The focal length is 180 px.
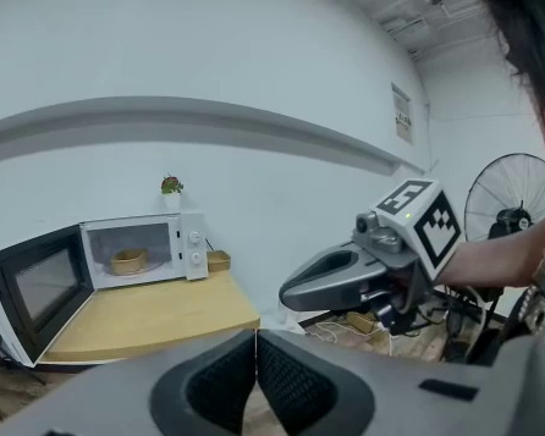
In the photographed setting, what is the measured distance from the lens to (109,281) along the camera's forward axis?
0.47m

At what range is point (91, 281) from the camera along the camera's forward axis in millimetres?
421

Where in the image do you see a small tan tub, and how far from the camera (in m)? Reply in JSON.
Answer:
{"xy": [215, 260], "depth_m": 0.754}

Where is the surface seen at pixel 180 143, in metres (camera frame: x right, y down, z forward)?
(-0.451, -0.382, 0.829)

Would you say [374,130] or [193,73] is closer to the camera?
[193,73]

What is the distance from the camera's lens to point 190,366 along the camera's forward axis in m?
0.05

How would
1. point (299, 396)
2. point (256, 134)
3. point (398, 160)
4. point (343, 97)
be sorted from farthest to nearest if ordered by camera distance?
point (398, 160)
point (343, 97)
point (256, 134)
point (299, 396)

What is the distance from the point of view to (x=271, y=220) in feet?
3.69

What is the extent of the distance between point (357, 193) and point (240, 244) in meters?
1.07

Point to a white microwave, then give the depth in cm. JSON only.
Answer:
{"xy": [137, 249], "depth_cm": 65.7}

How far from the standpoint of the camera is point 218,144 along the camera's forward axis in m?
0.92

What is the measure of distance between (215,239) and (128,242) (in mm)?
442

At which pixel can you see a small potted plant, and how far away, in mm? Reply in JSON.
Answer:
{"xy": [171, 183], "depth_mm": 743}

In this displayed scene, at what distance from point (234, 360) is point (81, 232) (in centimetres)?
67.2

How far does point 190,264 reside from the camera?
596 millimetres

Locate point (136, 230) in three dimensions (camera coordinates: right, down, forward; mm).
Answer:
(-634, 47, 727)

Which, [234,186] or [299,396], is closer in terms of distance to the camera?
[299,396]

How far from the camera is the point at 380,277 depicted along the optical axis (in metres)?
0.15

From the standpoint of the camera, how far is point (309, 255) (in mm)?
1313

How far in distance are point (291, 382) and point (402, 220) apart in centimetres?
14.9

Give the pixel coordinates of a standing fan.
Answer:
(507,203)
